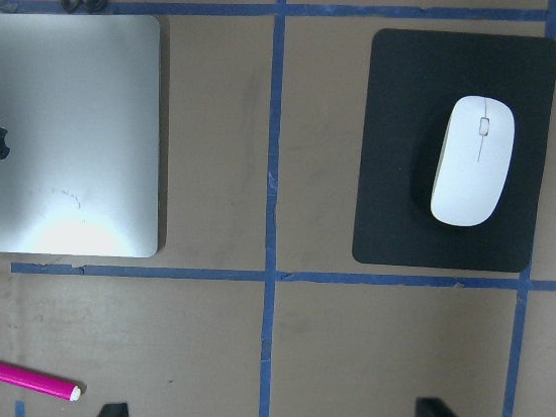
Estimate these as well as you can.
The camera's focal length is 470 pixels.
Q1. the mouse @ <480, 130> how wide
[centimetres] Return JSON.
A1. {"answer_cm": 6.0}

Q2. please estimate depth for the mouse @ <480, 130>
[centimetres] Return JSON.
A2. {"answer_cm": 39.9}

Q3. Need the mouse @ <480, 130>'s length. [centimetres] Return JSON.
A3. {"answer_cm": 11.2}

